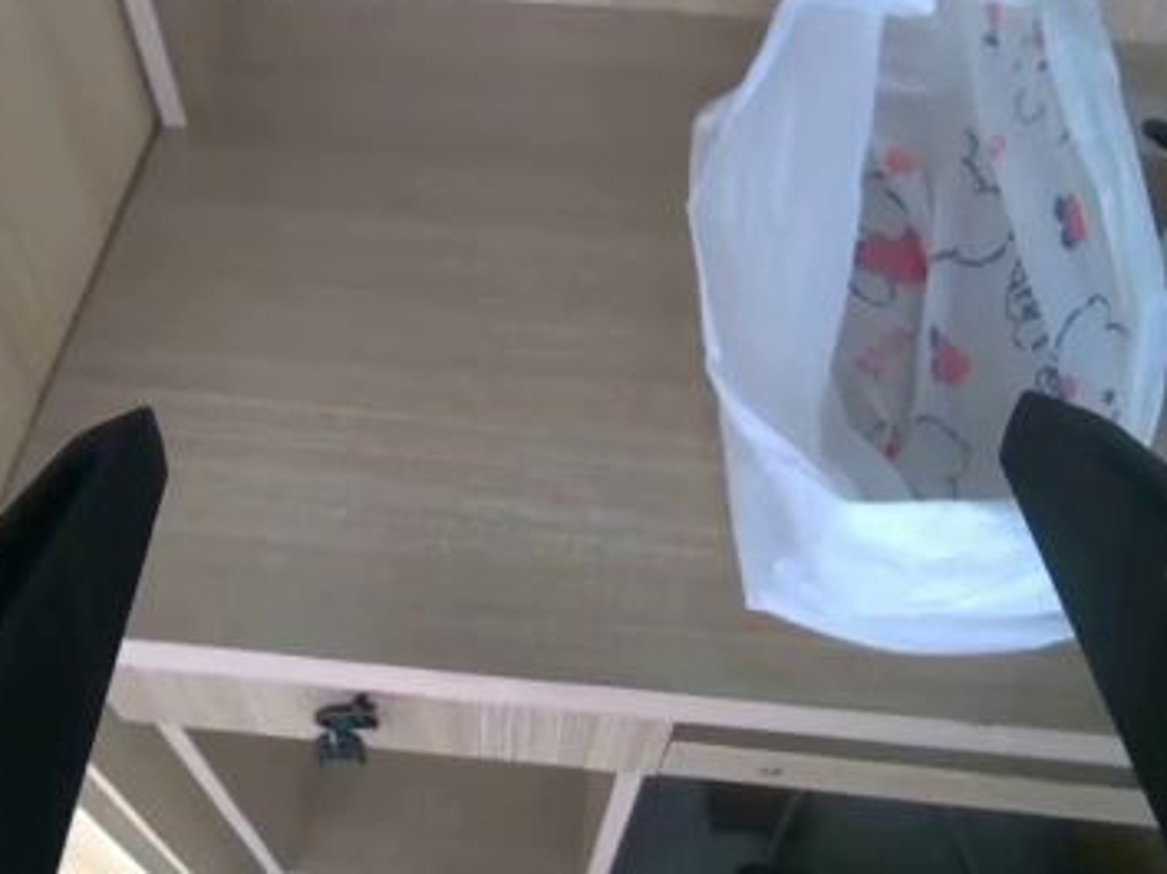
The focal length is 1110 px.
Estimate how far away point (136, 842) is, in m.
0.718
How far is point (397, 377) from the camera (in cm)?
52.6
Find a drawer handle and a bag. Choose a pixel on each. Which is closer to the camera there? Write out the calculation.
Drawer handle: at (341, 717), depth ≈ 48.4 cm
Bag: at (921, 212), depth ≈ 56.6 cm
Comparison: 48.4 < 56.6
Closer: drawer handle
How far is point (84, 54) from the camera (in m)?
0.532
